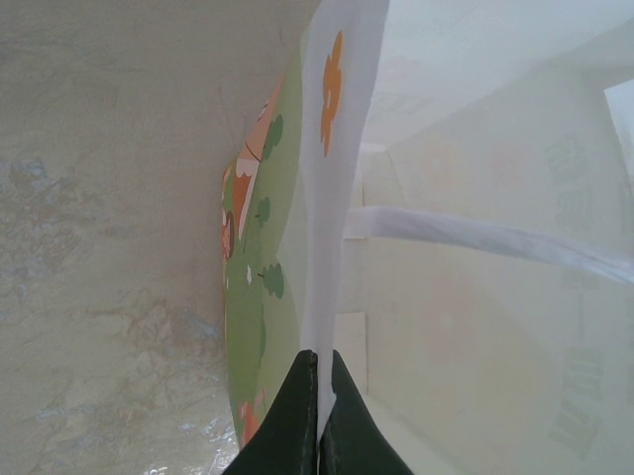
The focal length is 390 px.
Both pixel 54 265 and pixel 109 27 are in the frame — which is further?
pixel 109 27

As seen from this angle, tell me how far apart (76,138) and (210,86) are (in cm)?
11.3

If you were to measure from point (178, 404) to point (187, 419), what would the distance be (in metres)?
0.014

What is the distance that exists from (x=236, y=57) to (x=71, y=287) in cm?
23.0

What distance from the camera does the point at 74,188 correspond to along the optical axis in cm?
29.8

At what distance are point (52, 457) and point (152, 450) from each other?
6.9cm

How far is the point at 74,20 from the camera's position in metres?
0.307

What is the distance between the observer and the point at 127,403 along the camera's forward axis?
29.5 centimetres

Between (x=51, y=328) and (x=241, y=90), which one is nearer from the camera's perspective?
(x=51, y=328)

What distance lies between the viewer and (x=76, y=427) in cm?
28.7

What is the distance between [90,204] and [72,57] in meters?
0.119

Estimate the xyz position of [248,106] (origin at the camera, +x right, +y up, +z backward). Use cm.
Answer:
(-5.6, 11.0, -33.1)

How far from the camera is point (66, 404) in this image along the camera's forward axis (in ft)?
0.940

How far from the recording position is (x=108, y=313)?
297mm

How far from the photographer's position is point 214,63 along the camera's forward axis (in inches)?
12.90

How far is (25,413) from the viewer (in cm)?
28.0

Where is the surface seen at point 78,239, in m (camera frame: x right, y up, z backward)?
(-0.181, -0.004, -0.296)

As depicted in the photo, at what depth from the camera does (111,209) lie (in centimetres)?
30.2

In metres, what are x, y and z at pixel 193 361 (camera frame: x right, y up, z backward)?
(-0.095, -0.101, -0.307)

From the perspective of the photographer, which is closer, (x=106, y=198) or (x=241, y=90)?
(x=106, y=198)

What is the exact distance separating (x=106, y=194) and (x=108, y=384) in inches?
5.79
